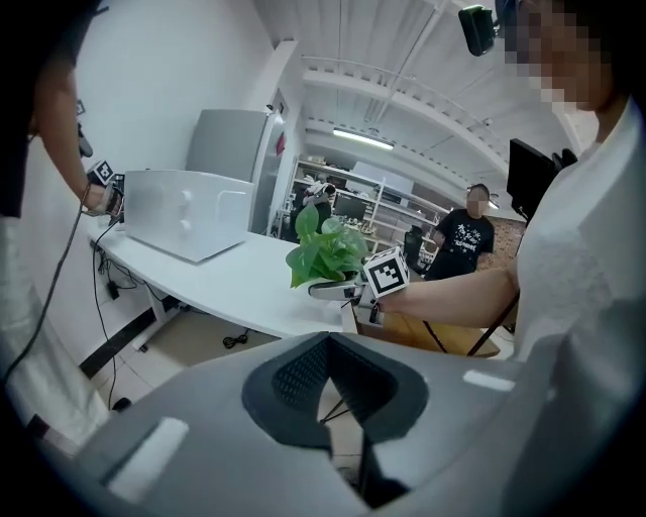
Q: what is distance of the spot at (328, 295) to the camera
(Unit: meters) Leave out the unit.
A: 0.293
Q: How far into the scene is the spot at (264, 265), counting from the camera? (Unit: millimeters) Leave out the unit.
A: 472
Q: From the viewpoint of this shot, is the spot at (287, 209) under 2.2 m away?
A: no
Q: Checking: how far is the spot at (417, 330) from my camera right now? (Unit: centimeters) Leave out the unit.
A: 40.4
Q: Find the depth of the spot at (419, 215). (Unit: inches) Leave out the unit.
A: 138.4
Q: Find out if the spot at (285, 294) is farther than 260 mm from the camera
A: yes
